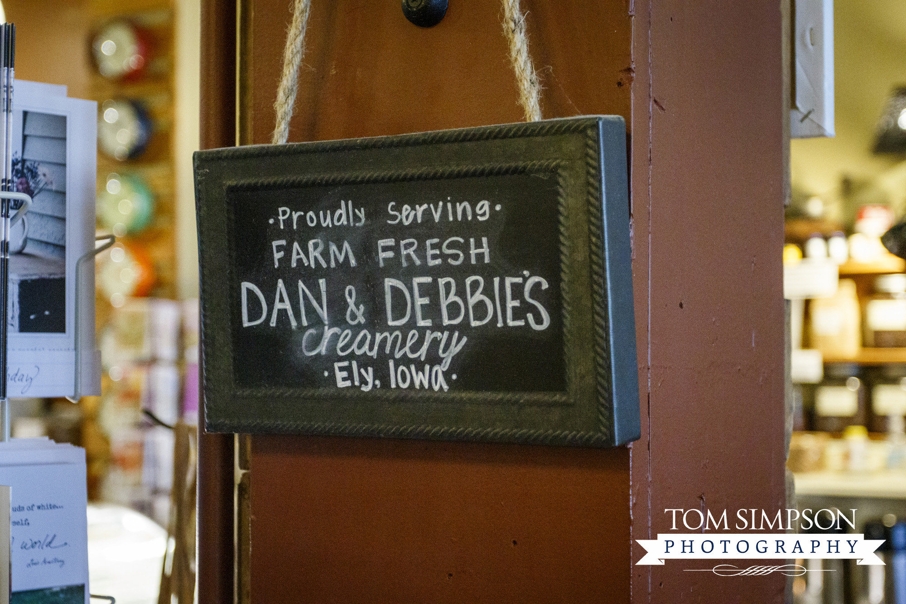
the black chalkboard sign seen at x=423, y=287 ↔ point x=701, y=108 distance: 10.0 inches.
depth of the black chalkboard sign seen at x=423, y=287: 32.1 inches.
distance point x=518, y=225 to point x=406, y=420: 6.0 inches.
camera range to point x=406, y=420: 32.2 inches.
